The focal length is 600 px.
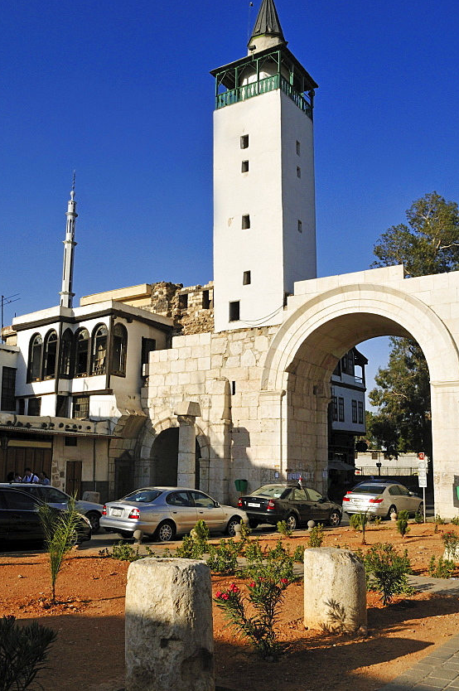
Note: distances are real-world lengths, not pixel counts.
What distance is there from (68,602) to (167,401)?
63.5ft

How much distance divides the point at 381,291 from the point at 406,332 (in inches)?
159

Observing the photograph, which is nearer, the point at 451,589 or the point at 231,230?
the point at 451,589

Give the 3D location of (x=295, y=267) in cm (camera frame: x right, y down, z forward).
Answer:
(291, -345, 2674)

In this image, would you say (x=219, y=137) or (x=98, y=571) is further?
(x=219, y=137)

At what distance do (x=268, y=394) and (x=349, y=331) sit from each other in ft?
15.6

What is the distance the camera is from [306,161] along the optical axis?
93.5 feet

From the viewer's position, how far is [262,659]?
570 centimetres

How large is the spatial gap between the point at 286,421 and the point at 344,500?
4084mm

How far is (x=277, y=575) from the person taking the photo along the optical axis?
704cm

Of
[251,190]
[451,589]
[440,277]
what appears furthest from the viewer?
[251,190]

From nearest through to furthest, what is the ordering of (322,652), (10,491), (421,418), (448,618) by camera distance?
(322,652) → (448,618) → (10,491) → (421,418)

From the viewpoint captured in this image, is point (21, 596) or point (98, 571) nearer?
point (21, 596)

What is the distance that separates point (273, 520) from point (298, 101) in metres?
20.0

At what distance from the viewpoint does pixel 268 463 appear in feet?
80.3

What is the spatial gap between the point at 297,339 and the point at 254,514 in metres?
8.27

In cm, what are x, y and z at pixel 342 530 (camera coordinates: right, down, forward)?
(357, 586, 1877)

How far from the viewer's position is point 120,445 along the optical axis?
88.9ft

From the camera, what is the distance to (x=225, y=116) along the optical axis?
28.8m

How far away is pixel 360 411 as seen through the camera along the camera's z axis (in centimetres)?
4798

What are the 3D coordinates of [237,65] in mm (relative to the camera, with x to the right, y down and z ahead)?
(361, -13367, 29210)

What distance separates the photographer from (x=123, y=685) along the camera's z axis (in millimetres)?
4847

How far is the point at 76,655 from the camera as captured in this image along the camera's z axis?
576cm
